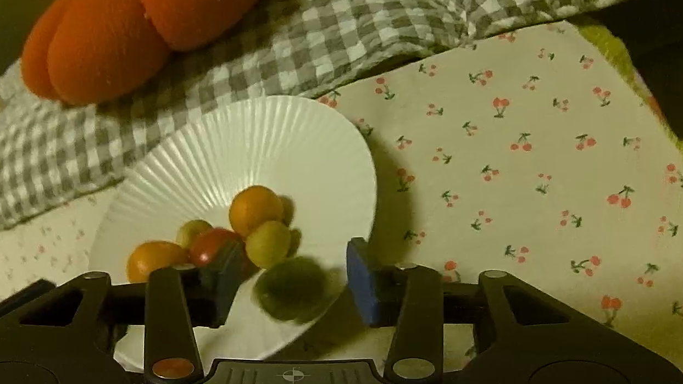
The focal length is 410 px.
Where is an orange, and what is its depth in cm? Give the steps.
Pixel: (255, 205)
Edge pixels: (229, 219), (279, 198)
Size in the image = sqrt((279 - 229)**2 + (219 - 198)**2) = 54 px
Physical size ~ 3.5 cm
Distance = focal length * physical size / size in the image = 410 * 3.5 / 54 = 26.6 cm
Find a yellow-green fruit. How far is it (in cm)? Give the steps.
Pixel: (267, 245)
Edge pixels: (257, 226), (280, 261)
Size in the image = sqrt((280 - 257)**2 + (261 - 226)**2) = 42 px
Physical size ~ 2.5 cm
Distance = focal length * physical size / size in the image = 410 * 2.5 / 42 = 24.4 cm
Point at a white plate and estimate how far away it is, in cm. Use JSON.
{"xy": [295, 145], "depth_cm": 28.9}
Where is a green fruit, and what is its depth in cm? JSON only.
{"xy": [292, 289], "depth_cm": 21.3}
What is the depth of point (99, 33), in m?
0.328
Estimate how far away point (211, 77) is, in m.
0.371
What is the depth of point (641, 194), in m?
0.174
